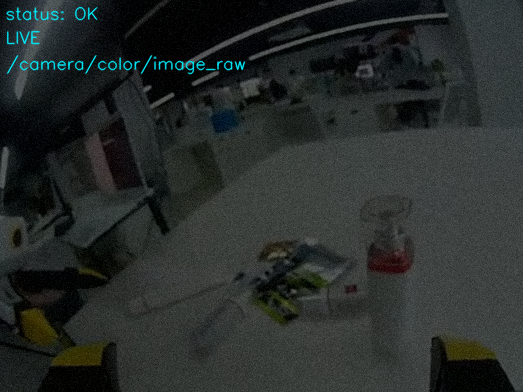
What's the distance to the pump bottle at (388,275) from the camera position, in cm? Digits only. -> 18.8
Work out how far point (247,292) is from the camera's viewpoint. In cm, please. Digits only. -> 37.6
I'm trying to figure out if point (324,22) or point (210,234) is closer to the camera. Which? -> point (210,234)
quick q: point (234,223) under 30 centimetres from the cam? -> no
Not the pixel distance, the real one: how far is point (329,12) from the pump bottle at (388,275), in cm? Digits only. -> 530.0
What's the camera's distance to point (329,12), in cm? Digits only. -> 405.1
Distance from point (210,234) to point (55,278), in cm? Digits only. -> 40.9
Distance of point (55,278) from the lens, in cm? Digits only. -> 27.9
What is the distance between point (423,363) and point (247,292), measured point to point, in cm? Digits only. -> 25.6
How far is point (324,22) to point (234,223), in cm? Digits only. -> 498.2
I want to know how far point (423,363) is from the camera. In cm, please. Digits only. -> 20.0
